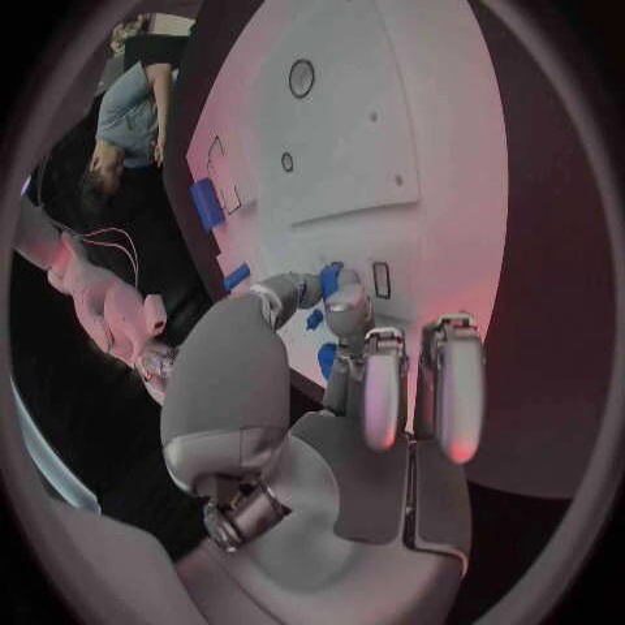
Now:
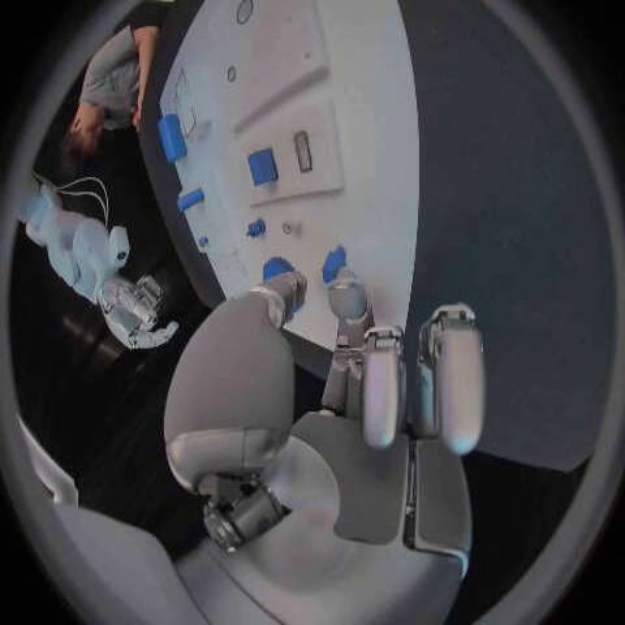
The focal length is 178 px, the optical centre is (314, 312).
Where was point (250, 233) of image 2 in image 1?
[309, 327]
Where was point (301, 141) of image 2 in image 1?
[380, 270]
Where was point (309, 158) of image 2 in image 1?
[388, 288]
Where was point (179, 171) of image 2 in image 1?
[215, 233]
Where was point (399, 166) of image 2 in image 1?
[473, 313]
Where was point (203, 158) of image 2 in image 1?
[248, 234]
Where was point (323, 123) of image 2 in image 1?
[408, 258]
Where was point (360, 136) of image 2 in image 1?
[443, 280]
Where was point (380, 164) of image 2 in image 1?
[457, 308]
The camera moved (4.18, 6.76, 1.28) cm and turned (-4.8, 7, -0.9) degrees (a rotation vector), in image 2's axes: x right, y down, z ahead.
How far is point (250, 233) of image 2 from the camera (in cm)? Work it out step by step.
Match in image 1: (309, 327)
Lens distortion: too large to triangulate
Estimated depth ≈ 18.2 cm
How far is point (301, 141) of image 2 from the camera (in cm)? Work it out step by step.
Match in image 1: (380, 270)
Lens distortion: small
Corrected for the turn = (380, 270) rotated by (4.8, -7, 0.9) degrees = (358, 257)
Parallax in y = 257 - 141 = 116 px
Pixels from centre = 257 - 312 = -55 px
Depth = (focal length * move down - pixels from centre * move ahead) / parallax = (178 * 6.76 - (-55) * 1.28) / 116 = (1203.28 - (-70.4)) / 116 = 1273.68 / 116 = 11.0 cm
